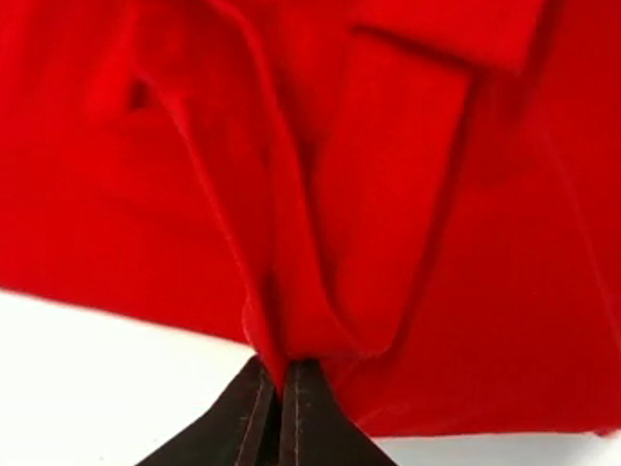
Estimate how far from the lens pixel column 47, row 338 is. A rough figure will do.
=> 30 cm.
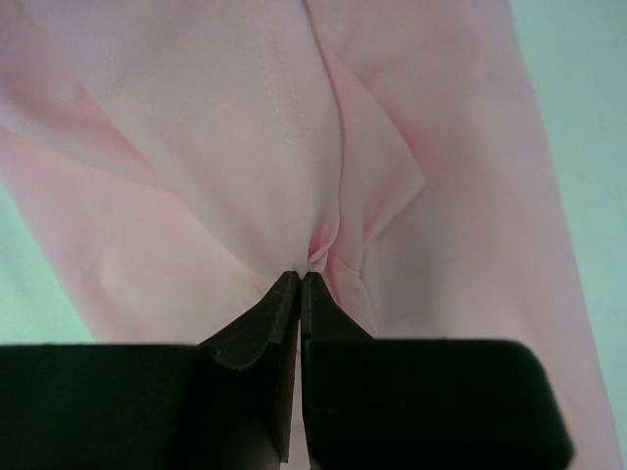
Estimate how far from the lens pixel column 246, row 119 is. A rough figure will do.
=> 15 cm.
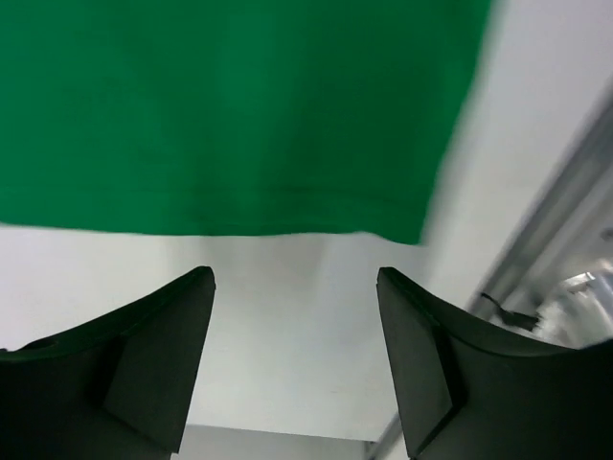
Estimate how far from the lens pixel column 519, row 188 is. A rough figure will do.
=> 18 cm.
